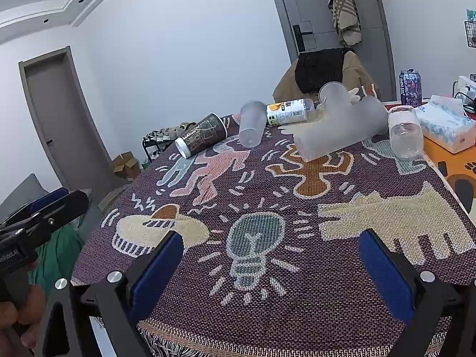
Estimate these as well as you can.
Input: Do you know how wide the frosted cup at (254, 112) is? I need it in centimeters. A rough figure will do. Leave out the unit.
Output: 7
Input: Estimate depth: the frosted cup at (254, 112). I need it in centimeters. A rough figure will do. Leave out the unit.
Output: 59
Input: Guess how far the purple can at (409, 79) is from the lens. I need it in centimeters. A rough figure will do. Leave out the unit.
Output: 46
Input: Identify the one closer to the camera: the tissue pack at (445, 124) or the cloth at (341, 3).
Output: tissue pack
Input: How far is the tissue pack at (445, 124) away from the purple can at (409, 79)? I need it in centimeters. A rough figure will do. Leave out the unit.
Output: 22
